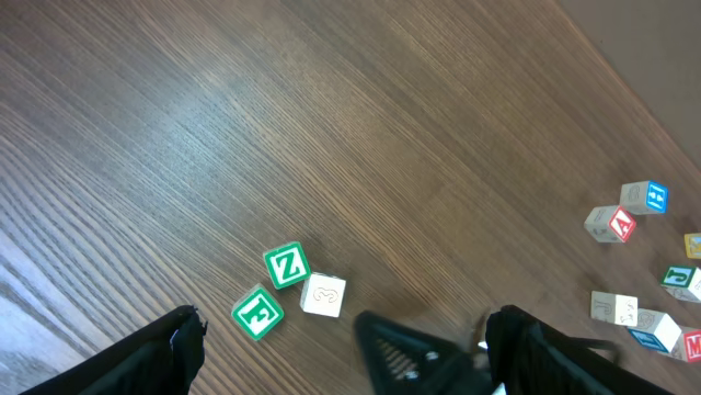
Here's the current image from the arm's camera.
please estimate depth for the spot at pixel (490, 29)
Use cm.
39.3 cm

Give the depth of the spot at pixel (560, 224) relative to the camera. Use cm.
39.0 cm

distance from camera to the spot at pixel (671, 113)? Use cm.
45.4 cm

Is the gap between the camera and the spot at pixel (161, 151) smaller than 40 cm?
yes

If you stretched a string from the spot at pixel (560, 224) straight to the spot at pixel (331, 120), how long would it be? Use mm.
276 mm

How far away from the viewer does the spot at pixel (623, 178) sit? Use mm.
422 mm

